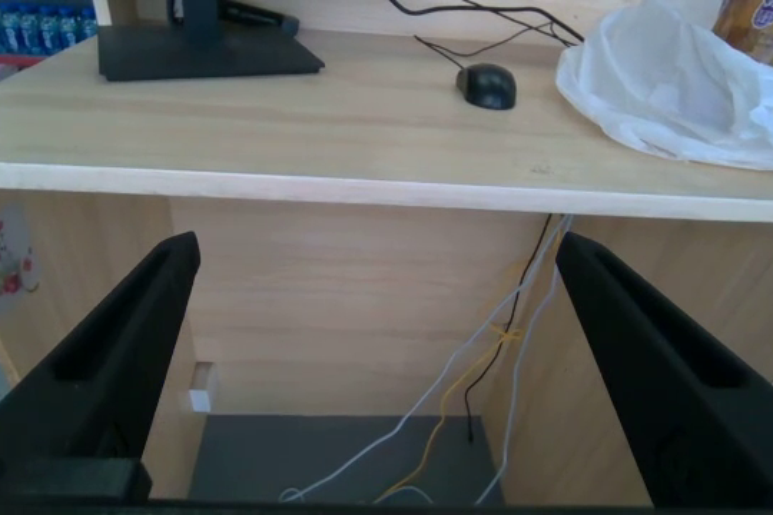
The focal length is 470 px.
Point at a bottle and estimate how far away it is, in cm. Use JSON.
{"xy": [50, 30], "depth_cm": 151.7}
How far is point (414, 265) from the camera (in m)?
0.93
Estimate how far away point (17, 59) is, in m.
1.56
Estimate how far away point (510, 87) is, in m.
0.45
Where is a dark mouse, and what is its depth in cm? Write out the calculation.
Location: (485, 83)
Edges: (457, 86), (516, 86)
Size in pixels = 516 - 457 = 59 px
Physical size ≈ 5.7 cm
Depth = focal length · physical size / size in pixels = 470 · 5.7 / 59 = 45.4 cm
